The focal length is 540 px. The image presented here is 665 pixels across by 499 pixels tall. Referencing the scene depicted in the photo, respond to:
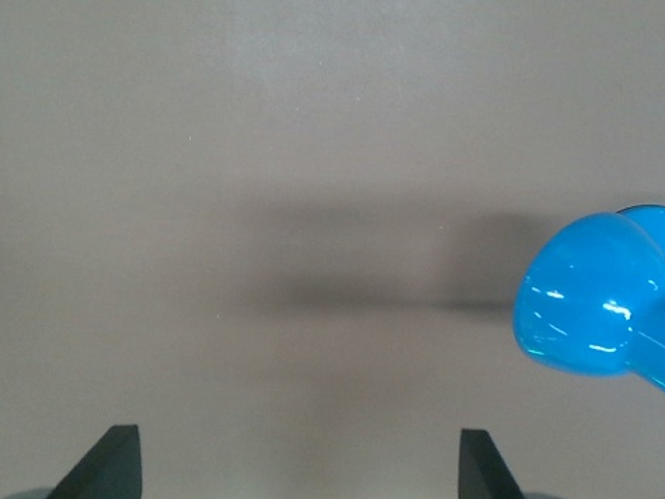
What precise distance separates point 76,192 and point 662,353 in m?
0.53

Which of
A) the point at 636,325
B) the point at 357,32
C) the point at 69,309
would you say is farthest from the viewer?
the point at 69,309

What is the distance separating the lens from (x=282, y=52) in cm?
51.4

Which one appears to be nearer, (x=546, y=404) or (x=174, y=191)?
(x=174, y=191)

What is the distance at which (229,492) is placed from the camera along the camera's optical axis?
0.66 m

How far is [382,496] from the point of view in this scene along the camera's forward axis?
2.123 feet

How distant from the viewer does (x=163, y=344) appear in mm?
604

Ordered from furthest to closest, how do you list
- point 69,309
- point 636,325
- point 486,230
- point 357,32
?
point 69,309
point 486,230
point 357,32
point 636,325

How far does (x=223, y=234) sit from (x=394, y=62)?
24.3cm

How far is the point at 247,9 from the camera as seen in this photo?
0.51m

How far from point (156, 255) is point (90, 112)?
0.16 metres

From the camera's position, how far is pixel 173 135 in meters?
0.54

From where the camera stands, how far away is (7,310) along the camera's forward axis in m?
0.60

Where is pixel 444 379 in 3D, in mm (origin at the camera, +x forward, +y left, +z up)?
(601, -124, -144)

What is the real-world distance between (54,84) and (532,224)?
1.630ft

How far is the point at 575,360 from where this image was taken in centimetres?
33.3

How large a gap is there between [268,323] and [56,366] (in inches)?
9.84

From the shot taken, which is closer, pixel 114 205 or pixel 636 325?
pixel 636 325

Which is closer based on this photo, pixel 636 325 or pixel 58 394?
pixel 636 325

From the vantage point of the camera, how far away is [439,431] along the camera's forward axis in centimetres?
61.9

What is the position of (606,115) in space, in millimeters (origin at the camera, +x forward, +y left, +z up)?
(517, -266, 130)

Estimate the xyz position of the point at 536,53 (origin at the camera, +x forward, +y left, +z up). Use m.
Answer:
(0.505, -0.193, 0.185)

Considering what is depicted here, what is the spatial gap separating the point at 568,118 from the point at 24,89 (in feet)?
1.75
